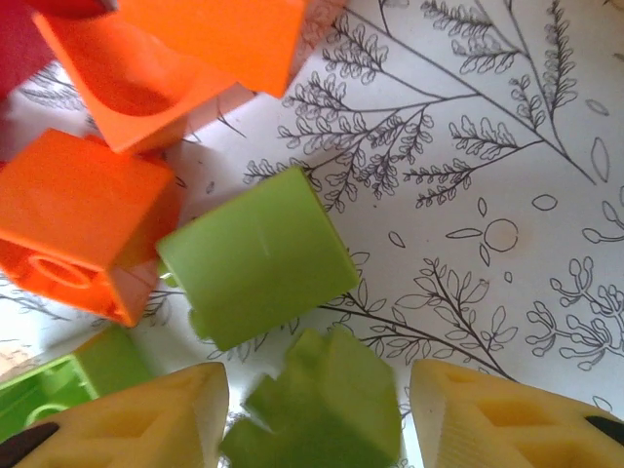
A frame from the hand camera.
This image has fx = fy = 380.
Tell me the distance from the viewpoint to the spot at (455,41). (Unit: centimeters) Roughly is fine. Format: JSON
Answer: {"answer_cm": 9}
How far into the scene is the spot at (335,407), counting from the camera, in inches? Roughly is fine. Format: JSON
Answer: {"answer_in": 3}
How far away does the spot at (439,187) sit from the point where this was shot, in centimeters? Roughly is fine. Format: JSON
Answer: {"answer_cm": 10}
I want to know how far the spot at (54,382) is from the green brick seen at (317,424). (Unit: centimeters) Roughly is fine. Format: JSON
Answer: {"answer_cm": 7}
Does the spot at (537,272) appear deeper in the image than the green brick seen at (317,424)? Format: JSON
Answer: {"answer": true}
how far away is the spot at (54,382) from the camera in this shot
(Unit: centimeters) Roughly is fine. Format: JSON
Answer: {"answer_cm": 10}
